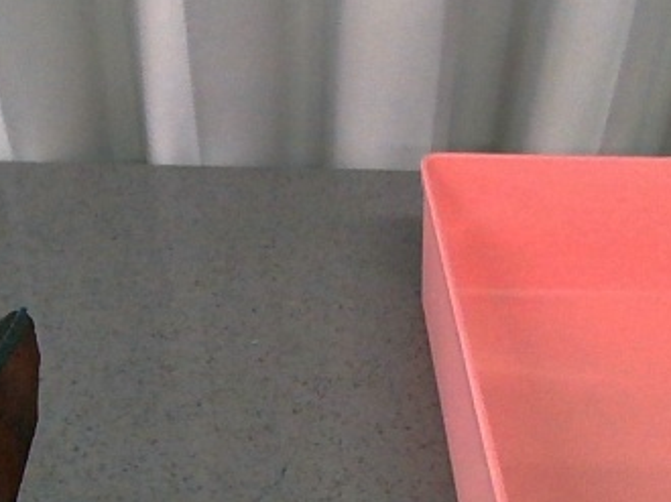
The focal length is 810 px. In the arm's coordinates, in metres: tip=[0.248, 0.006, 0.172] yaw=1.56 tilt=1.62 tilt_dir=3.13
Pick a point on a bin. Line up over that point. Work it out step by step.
Bin: pixel (600, 370)
Spot straight below the gripper: below the picture
Offset right in the picture ≈ 0.175 m
Offset up in the picture ≈ 0.303 m
Picture right, in the arm's axes = (cos(yaw), sin(yaw)) = (cos(1.56), sin(1.56)) = (0.011, 1.000)
Picture up, in the arm's axes = (-sin(yaw), cos(yaw)) = (-1.000, 0.011)
Move = offset right × picture right + offset up × picture up = 0.175 × (0.011, 1.000) + 0.303 × (-1.000, 0.011) = (-0.301, 0.178) m
Target = tip + move = (0.248, 0.006) + (-0.301, 0.178) = (-0.053, 0.184) m
Length of the move = √((-0.301)² + 0.178²) = 0.350 m
Lined up already (within 0.02 m)? 0.350 ≥ 0.02, so no
